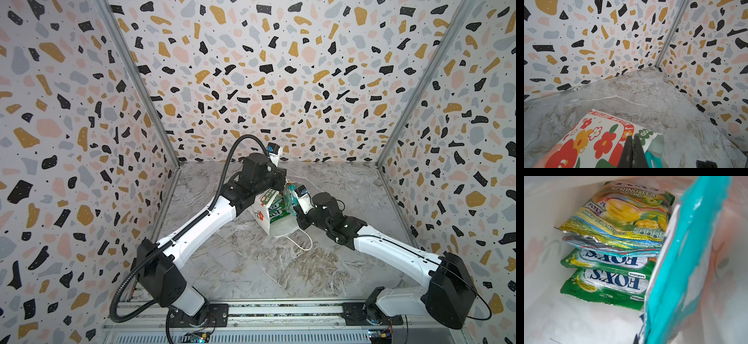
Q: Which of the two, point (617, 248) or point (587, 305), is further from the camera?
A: That would be point (587, 305).
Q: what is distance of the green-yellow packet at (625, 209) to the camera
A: 0.233 metres or so.
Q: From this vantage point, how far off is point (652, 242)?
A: Roughly 0.205 metres.
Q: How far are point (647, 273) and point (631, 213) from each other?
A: About 0.083 metres, straight-line.
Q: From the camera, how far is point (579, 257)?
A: Roughly 0.230 metres from the viewpoint.
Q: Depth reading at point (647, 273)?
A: Roughly 0.214 metres from the viewpoint.
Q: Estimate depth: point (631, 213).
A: The camera is 0.231 metres from point (631, 213).
